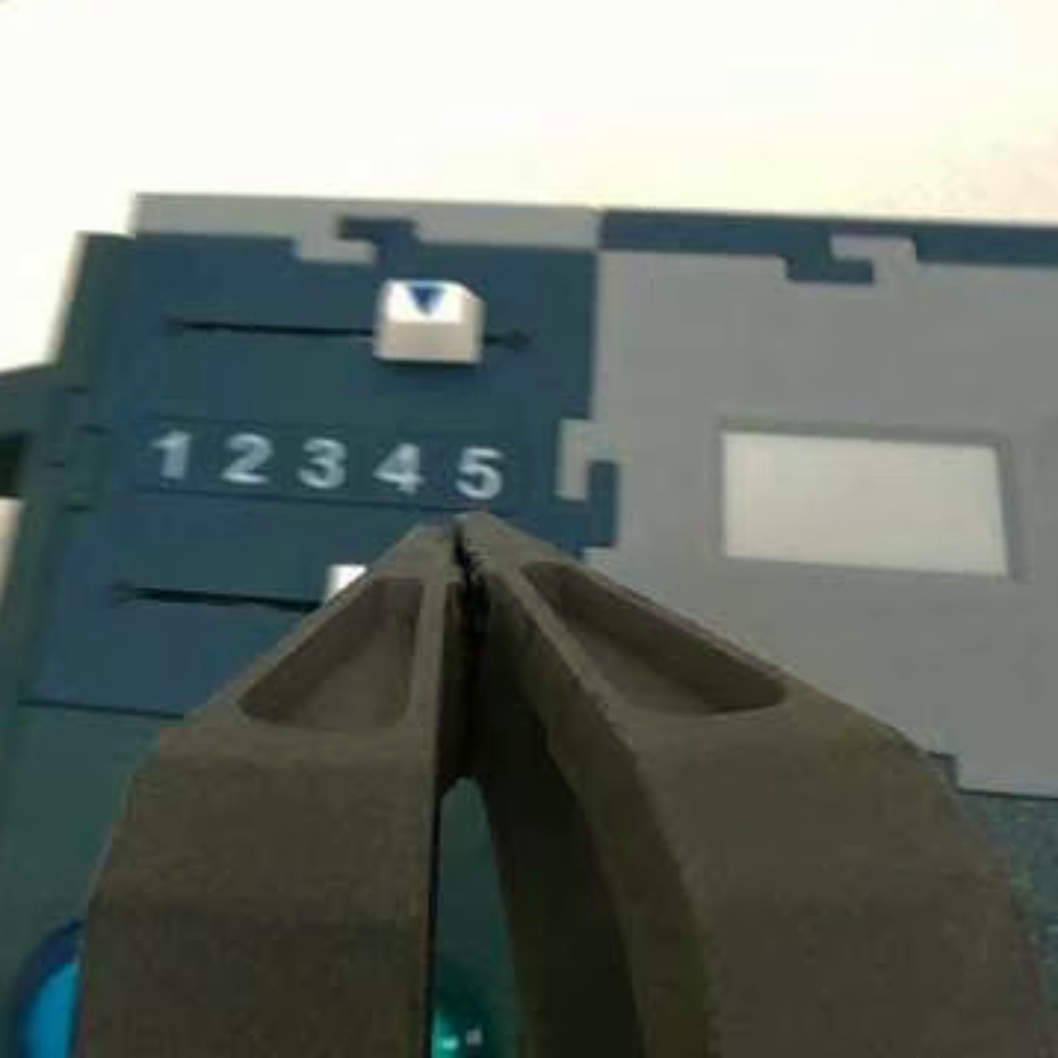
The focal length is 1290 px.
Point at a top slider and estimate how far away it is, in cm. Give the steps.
Location: (424, 320)
Endpoints: (376, 322), (483, 322)
Span in pixels = 483 − 376 = 107 px
Actual span ≈ 2.0 cm
Distance = focal length × actual span / span in pixels = 1290 × 2.0 / 107 = 24.1 cm
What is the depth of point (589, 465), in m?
0.240
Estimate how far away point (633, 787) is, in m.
0.080
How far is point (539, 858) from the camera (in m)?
0.112
